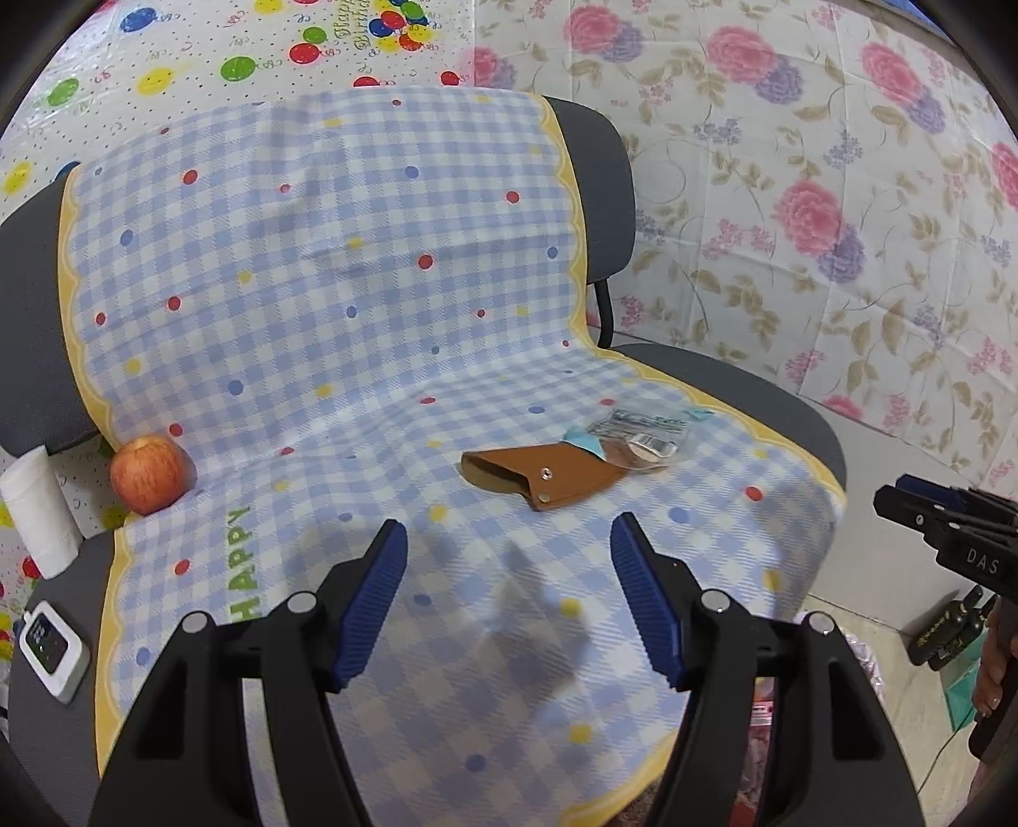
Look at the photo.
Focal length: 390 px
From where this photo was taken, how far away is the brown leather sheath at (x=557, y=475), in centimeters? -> roughly 25.4 cm
